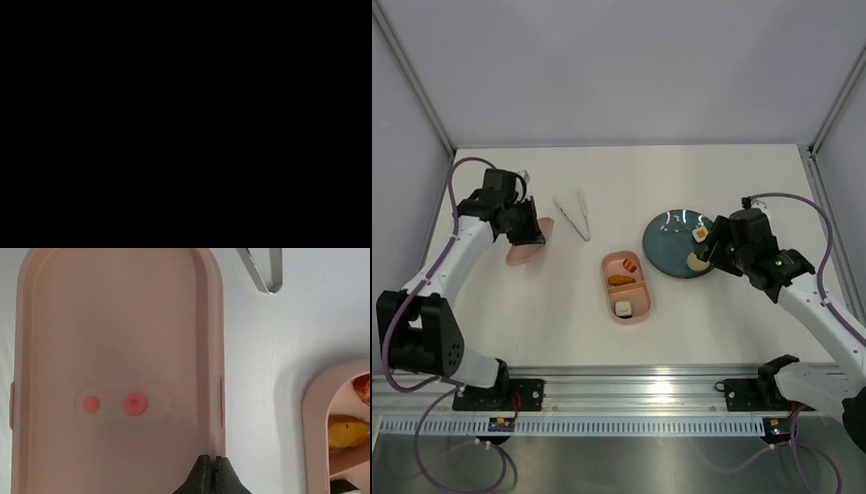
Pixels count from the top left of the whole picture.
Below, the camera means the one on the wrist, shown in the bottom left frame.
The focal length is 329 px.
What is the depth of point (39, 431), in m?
0.159
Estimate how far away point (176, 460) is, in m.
0.157
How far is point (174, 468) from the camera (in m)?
0.157
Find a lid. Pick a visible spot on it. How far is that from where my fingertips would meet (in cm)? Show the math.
Where the fingertips would meet: pixel (215, 462), depth ≈ 14.9 cm
Lid: pixel (118, 383), depth ≈ 15.8 cm
Ahead = object depth - fingertip depth = 15.8 - 14.9 = 0.9 cm
Right of the fingertips ≈ -4.7 cm
Down from the fingertips ≈ -3.7 cm
Total distance = sqrt(ahead^2 + right^2 + down^2) = sqrt(0.9^2 + (-4.7)^2 + (-3.7)^2) = 6.0 cm
